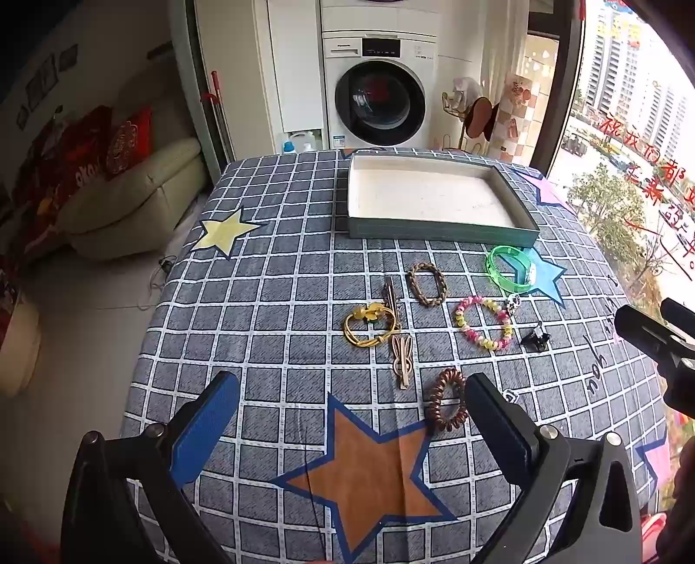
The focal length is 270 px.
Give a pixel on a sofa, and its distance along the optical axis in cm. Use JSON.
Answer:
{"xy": [130, 195], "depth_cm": 76.4}

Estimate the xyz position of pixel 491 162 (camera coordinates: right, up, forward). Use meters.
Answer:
(0.336, 0.322, 0.518)

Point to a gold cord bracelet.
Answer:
(369, 328)

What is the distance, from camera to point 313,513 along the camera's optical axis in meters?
0.171

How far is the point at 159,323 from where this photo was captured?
28.4 centimetres

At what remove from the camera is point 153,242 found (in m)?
0.990

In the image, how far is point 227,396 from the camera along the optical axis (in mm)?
92

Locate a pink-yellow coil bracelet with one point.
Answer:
(482,323)

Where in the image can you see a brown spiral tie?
(448, 401)

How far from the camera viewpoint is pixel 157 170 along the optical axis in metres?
0.780

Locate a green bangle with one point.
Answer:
[511,269]

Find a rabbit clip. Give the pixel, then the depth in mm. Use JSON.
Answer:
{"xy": [402, 360], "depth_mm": 254}

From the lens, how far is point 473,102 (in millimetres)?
1017

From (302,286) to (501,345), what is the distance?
0.235 metres

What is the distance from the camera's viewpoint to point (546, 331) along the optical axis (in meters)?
0.263

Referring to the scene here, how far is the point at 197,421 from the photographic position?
7.0 cm

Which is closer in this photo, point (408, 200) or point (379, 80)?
point (408, 200)

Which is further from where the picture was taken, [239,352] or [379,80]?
[379,80]

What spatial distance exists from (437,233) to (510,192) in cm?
20.8

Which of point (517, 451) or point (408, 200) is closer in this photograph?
point (517, 451)

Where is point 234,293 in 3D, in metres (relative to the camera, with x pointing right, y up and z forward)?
(-0.144, 0.005, 0.311)

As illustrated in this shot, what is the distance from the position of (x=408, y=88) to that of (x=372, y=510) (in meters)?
1.453

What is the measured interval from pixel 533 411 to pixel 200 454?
11.25 inches
